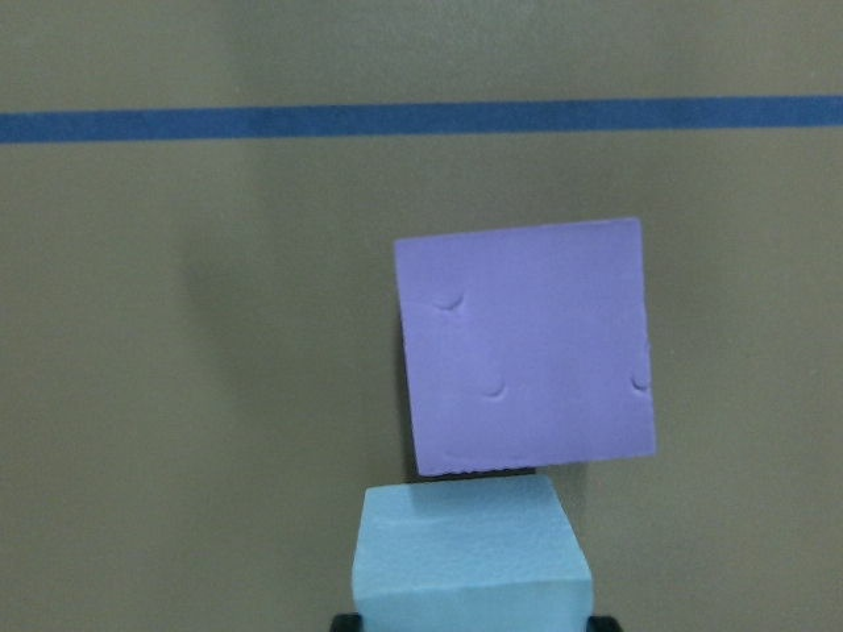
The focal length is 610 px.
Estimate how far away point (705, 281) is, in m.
0.210
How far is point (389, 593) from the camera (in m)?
0.146
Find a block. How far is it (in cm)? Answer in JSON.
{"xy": [524, 319], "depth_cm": 15.2}
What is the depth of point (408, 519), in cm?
17.1
